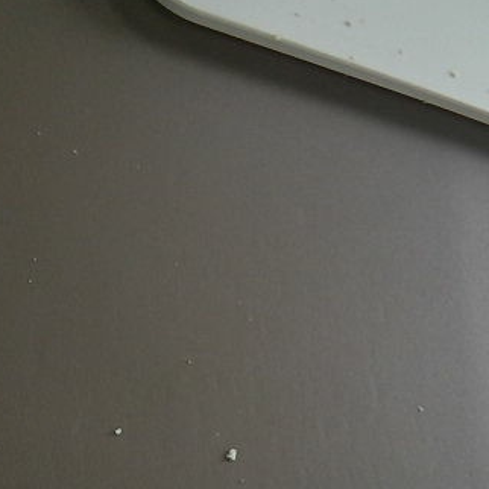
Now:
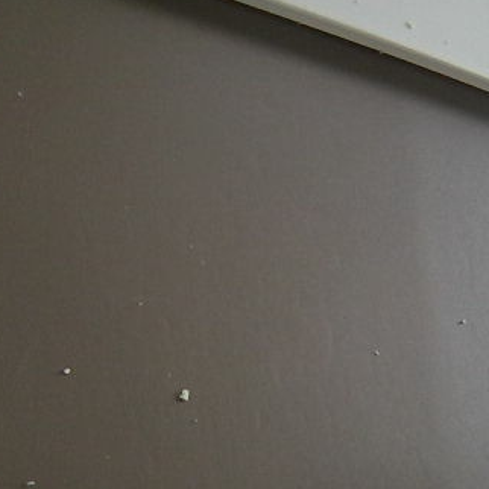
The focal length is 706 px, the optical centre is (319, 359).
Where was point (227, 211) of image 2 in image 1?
[274, 267]
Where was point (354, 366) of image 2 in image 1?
[399, 423]
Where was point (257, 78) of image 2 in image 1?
[304, 131]
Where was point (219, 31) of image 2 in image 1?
[267, 84]
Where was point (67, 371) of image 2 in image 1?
[118, 431]
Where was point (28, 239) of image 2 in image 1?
[80, 298]
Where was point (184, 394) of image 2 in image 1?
[231, 453]
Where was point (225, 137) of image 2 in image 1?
[273, 191]
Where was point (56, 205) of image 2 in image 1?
[108, 264]
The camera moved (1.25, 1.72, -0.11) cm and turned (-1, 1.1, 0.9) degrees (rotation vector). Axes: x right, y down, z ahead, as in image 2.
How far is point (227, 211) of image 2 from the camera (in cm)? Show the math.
Same point in image 1: (274, 267)
Lens distortion: small
With the camera's turn undone = (274, 267) rotated by (1, -1.1, -0.9) degrees = (259, 255)
Disparity in y = 255 - 211 = 44 px
Pixels from centre = 255 - 359 = -104 px
Depth = (focal length * move down - pixels from centre * move ahead) / disparity = (706 * 1.72 - (-104) * (-0.11)) / 44 = (1214.32 - 11.44) / 44 = 1202.88 / 44 = 27.3 cm
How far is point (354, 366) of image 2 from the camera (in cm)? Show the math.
Same point in image 1: (399, 423)
Lens distortion: small
With the camera's turn undone = (399, 423) rotated by (1, -1.1, -0.9) degrees = (386, 409)
Disparity in y = 409 - 366 = 43 px
Pixels from centre = 409 - 359 = 50 px
Depth = (focal length * move down - pixels from centre * move ahead) / disparity = (706 * 1.72 - 50 * (-0.11)) / 43 = (1214.32 - (-5.5)) / 43 = 1219.82 / 43 = 28.4 cm
